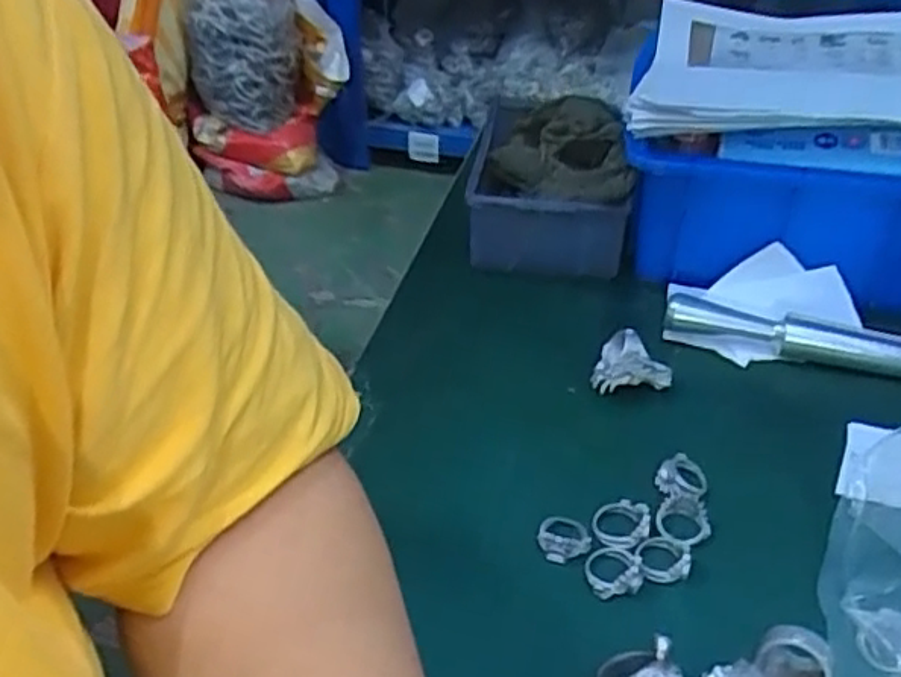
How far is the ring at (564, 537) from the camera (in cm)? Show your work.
Opposite edges: (536, 540), (592, 540)
Actual size ≈ 2.3 cm
Size in the image = 592 − 536 = 56 px
Focal length ≈ 860 px
Depth = focal length × actual size ÷ size in the image = 860 × 2.3 ÷ 56 = 35.3 cm
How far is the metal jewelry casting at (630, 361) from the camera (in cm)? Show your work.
Opposite edges: (590, 379), (672, 379)
Actual size ≈ 4.1 cm
Size in the image = 672 − 590 = 82 px
Depth = focal length × actual size ÷ size in the image = 860 × 4.1 ÷ 82 = 43.0 cm
